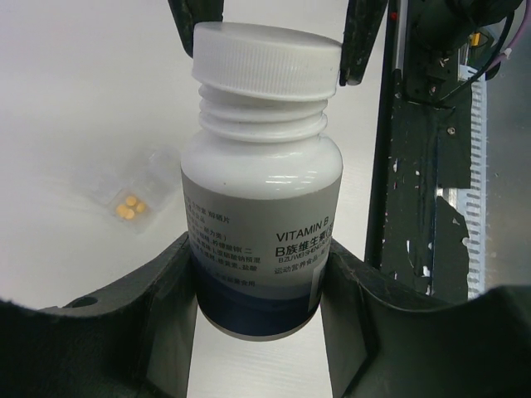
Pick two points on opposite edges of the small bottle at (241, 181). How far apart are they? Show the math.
Real size: about 4.6 cm
Edge pixels: (182, 175), (339, 191)
Size in the image = sqrt((339 - 182)^2 + (191 - 175)^2) = 158 px
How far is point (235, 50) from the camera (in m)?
0.071
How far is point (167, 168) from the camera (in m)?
0.338
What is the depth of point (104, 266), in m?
0.309
